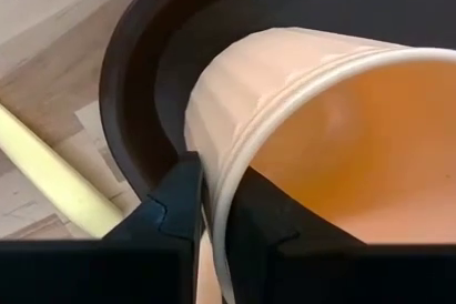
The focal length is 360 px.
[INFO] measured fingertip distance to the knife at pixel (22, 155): 11 cm.
